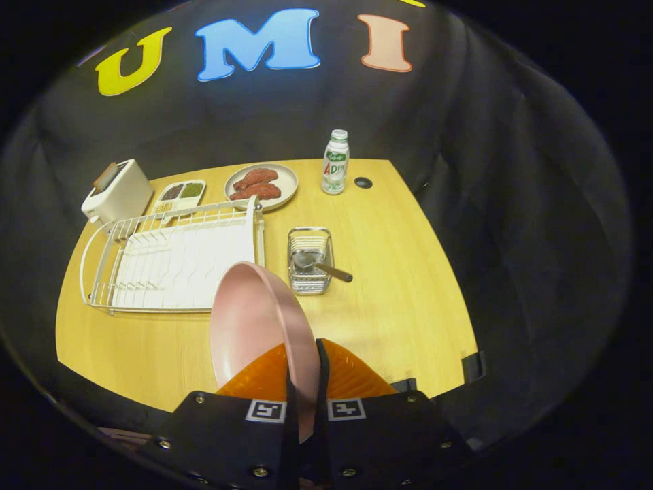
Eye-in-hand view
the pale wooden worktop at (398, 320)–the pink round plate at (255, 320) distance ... 279 mm
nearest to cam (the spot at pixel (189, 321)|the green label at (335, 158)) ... The spot at pixel (189, 321)
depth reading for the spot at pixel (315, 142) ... 643 mm
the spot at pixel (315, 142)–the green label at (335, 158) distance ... 238 mm
